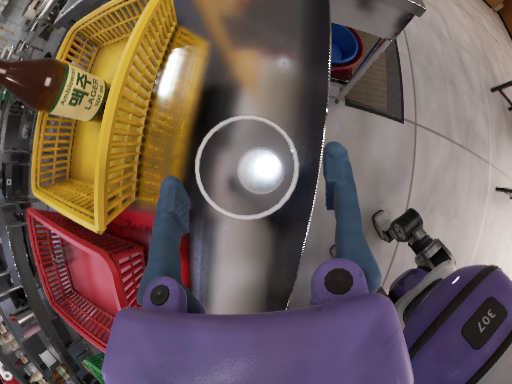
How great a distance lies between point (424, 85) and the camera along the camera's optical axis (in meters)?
0.898

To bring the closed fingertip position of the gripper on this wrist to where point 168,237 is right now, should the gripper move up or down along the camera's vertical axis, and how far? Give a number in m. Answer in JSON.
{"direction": "down", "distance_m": 0.037}

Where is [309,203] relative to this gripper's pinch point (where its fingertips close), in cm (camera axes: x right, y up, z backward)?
(6.5, -2.6, -7.9)

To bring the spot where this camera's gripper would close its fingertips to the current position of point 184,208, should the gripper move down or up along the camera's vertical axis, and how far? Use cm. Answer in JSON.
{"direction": "down", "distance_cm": 2.4}

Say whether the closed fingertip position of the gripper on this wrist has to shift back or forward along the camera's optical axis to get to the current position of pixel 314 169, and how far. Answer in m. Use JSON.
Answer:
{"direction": "forward", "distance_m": 0.075}

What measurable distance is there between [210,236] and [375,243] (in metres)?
1.208

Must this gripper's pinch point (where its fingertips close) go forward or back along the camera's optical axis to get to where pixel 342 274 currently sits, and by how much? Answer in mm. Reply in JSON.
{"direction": "back", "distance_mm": 83}

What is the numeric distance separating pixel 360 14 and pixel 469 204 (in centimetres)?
176.2

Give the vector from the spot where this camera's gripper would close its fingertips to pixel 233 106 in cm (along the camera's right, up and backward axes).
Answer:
(-2.3, 8.9, -7.9)

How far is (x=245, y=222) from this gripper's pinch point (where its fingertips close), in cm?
10.2

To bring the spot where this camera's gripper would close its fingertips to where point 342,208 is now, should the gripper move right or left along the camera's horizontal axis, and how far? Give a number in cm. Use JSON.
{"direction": "right", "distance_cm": 4.2}

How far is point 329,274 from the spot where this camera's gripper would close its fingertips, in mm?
94

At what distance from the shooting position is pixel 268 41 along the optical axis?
200mm

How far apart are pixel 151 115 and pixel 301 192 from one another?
8.84 inches

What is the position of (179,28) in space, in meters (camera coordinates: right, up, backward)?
(-0.121, 0.259, -0.211)

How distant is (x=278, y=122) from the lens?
210mm

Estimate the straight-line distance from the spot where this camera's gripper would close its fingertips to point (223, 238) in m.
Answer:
0.123

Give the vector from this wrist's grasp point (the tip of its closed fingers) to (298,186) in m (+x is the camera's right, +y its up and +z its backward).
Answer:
(0.051, -0.006, -0.079)

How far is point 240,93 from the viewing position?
0.693ft

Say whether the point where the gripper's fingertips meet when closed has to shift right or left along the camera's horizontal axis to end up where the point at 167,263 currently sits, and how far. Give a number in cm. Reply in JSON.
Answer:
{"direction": "left", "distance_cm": 3.7}
